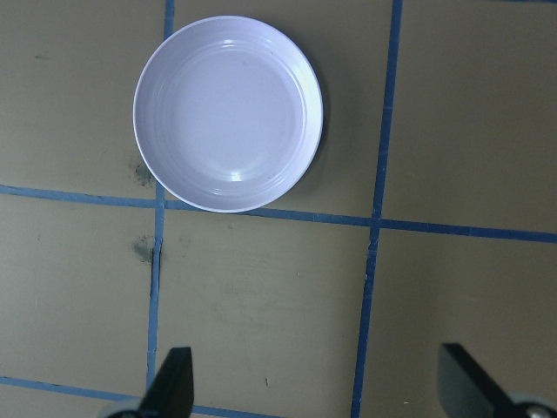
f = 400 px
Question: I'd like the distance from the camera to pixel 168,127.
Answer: The photo places pixel 168,127 at a depth of 17.2 inches.

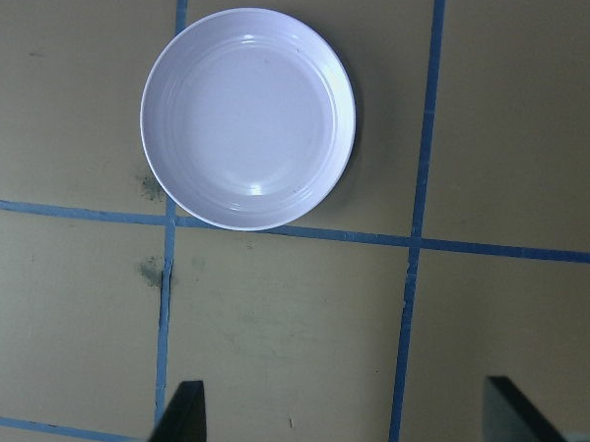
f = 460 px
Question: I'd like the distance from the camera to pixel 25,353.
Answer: The photo places pixel 25,353 at a depth of 19.3 inches.

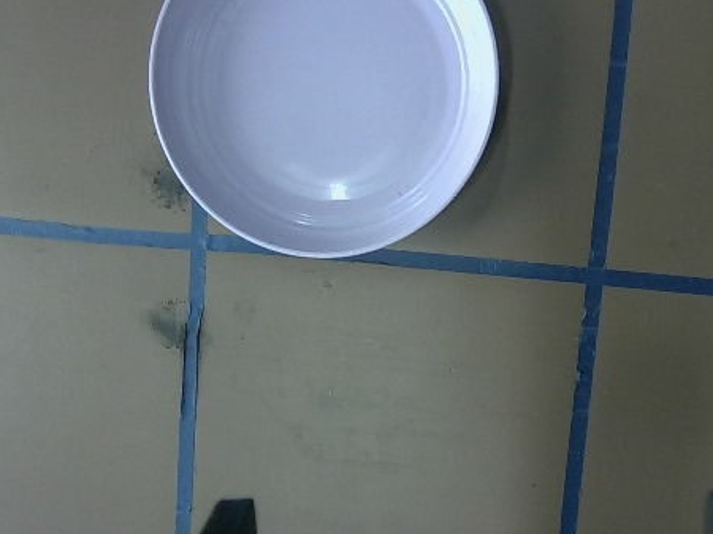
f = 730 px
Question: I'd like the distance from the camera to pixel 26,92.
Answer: The photo places pixel 26,92 at a depth of 18.4 inches.

